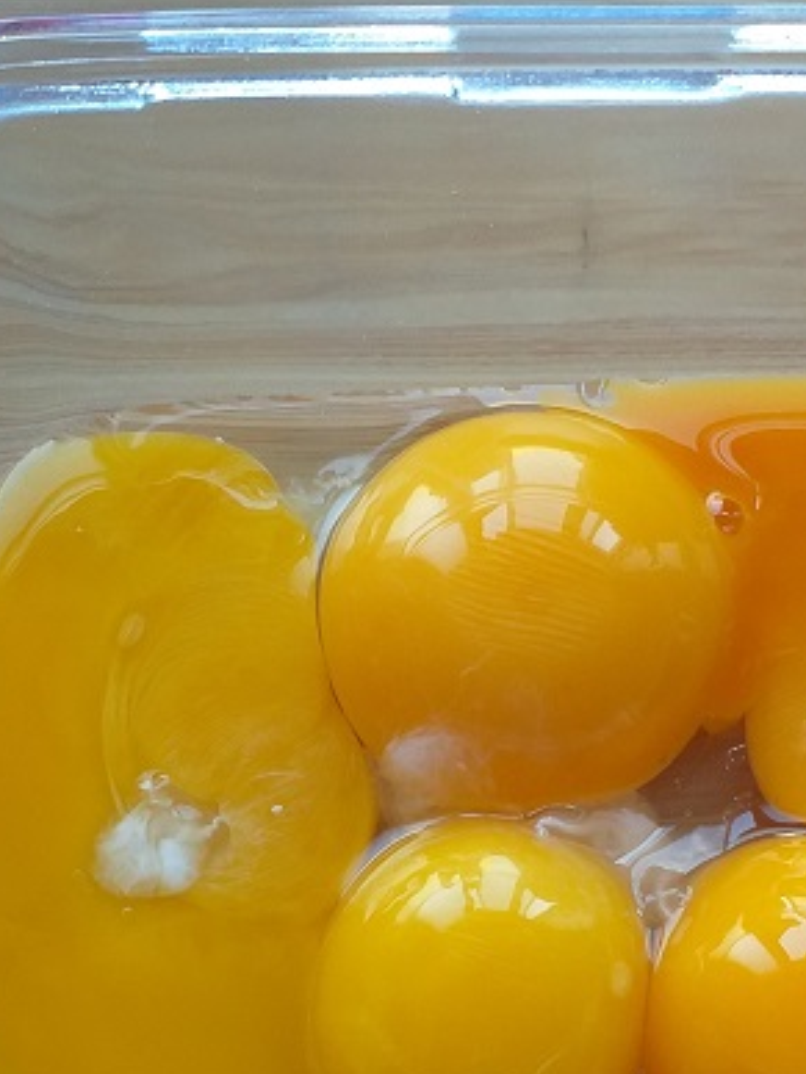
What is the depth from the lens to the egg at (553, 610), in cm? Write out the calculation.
Edge pixels: (317, 610), (738, 610)
True span parallel to the image plane ≈ 4.8 cm
Span in pixels = 738 - 317 = 421 px
Focal length ≈ 1660 px
Depth = focal length × true span / span in pixels = 1660 × 4.8 / 421 = 18.9 cm
